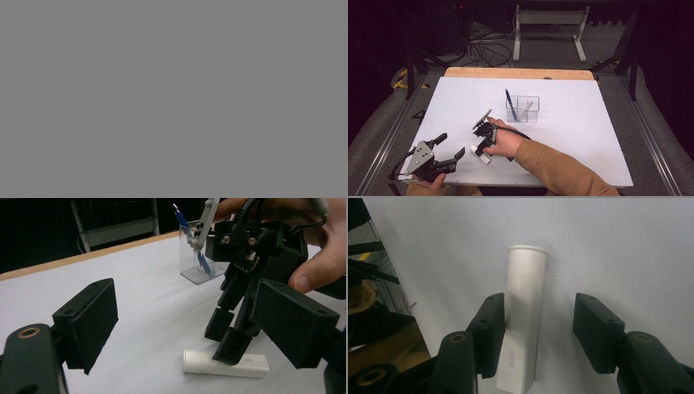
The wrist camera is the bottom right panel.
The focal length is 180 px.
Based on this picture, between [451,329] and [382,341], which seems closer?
[451,329]

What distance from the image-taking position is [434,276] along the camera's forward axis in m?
0.16

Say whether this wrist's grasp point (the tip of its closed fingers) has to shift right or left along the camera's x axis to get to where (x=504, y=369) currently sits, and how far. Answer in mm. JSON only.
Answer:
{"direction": "left", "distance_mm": 18}

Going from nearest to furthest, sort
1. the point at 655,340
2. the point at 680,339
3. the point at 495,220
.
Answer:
the point at 655,340
the point at 680,339
the point at 495,220

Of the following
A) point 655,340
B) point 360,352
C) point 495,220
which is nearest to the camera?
point 655,340

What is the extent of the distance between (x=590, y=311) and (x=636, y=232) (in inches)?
2.68

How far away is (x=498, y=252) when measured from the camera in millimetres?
138

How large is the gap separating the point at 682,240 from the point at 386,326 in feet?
1.16

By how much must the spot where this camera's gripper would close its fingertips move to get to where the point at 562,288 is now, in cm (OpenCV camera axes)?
(1.9, -1.2, 0.8)

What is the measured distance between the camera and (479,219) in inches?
5.73

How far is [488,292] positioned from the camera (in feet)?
0.45

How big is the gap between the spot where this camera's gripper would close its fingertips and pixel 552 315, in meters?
0.02

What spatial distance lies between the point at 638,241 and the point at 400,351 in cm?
32.2

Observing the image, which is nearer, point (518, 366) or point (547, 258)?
point (518, 366)

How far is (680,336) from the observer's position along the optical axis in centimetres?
9.8

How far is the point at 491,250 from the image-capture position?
0.14m

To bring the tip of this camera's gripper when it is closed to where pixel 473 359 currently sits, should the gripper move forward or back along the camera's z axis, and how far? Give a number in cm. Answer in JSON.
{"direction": "back", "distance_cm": 5.8}

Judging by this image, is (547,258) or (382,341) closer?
(547,258)

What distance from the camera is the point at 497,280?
0.14 metres

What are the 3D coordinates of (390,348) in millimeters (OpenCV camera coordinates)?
(-198, 78, 266)

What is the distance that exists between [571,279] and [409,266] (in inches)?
5.83

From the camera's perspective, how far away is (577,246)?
4.70 inches

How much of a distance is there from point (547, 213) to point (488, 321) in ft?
0.32

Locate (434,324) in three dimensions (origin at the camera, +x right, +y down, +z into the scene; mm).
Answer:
(-75, 25, 154)

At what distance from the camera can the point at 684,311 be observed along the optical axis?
0.10 m

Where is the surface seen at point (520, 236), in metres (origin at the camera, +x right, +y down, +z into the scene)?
(0.000, -0.045, 0.133)
